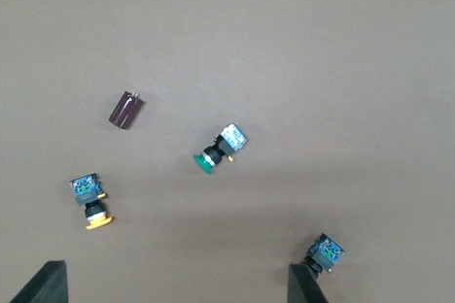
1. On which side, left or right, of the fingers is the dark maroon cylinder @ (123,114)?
left
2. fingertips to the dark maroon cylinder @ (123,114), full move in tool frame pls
Left: 10.5cm; up: 4.4cm; forward: 39.8cm.
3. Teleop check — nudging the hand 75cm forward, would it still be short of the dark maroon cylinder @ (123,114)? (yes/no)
No.
